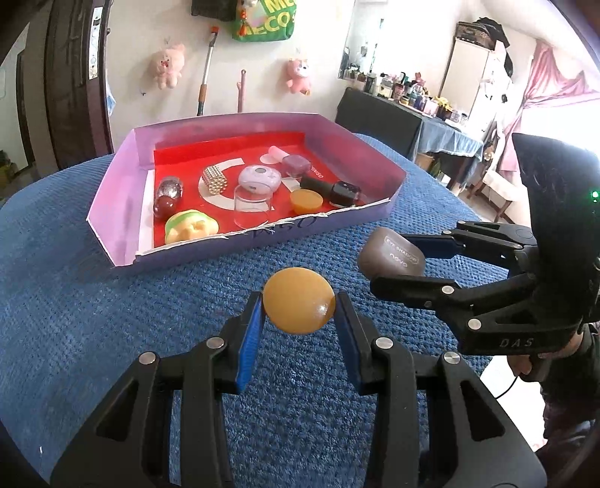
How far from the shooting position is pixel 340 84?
1332 millimetres

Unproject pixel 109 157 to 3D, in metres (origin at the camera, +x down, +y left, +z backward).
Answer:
(-0.155, 0.358, -0.311)

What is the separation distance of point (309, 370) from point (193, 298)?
0.337 ft

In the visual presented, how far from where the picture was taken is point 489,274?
0.777ft

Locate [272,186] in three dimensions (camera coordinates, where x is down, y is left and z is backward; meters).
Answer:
(-0.062, 0.030, -0.267)

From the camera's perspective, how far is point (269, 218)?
9.70 inches

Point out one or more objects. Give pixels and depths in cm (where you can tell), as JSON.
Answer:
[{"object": "purple tray", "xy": [113, 188], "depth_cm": 17.1}, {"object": "blue cloth", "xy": [94, 300]}, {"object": "orange disc", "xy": [299, 300], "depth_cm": 11.0}]

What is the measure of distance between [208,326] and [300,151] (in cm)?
31.6

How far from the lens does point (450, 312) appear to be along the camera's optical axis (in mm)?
96

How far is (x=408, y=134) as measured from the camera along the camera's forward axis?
1052mm

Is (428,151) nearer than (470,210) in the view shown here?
No

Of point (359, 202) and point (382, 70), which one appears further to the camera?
point (382, 70)

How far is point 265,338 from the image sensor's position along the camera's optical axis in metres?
0.154

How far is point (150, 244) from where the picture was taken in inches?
7.62

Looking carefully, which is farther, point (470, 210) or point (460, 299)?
point (470, 210)

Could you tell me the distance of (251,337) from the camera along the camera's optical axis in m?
0.087

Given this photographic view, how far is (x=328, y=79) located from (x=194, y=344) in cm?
162.8
